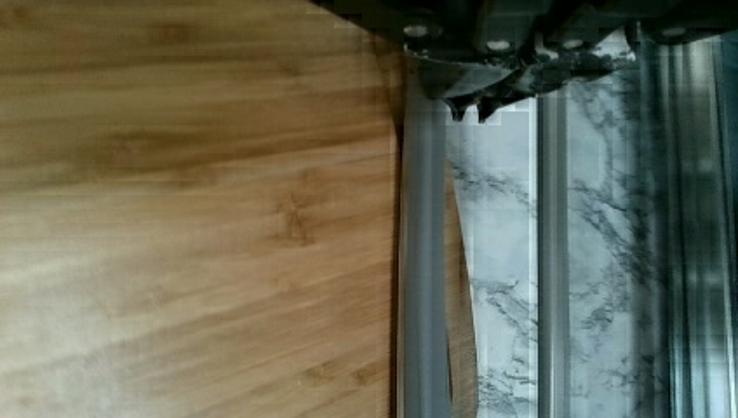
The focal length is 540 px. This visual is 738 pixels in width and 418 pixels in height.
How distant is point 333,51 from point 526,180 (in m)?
0.134

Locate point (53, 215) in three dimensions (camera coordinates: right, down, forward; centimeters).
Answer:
(-9.7, 0.3, 16.1)

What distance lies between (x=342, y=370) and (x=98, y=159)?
11.2cm

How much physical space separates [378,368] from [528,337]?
0.340 ft

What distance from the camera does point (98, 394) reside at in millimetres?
162

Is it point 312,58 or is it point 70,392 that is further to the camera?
point 312,58

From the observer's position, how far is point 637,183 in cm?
32.2

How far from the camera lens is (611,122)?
32.3cm

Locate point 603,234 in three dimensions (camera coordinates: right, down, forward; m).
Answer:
(0.132, 0.018, 0.315)

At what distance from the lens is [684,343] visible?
0.300 m

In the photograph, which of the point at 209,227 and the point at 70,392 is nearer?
the point at 70,392

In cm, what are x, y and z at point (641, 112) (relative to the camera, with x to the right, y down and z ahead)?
(15.9, -5.5, 32.5)

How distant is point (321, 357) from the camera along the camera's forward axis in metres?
0.199

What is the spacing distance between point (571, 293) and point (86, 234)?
244 mm

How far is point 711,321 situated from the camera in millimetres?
294

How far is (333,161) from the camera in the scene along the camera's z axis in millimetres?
213

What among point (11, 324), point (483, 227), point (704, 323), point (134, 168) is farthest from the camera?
point (704, 323)

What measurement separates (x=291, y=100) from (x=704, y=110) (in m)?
0.246

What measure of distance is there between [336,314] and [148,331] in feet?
0.217

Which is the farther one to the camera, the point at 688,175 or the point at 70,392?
the point at 688,175

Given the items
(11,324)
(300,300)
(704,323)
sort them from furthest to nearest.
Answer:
(704,323)
(300,300)
(11,324)

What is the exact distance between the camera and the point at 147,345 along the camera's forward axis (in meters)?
0.170

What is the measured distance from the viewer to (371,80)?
22.8cm
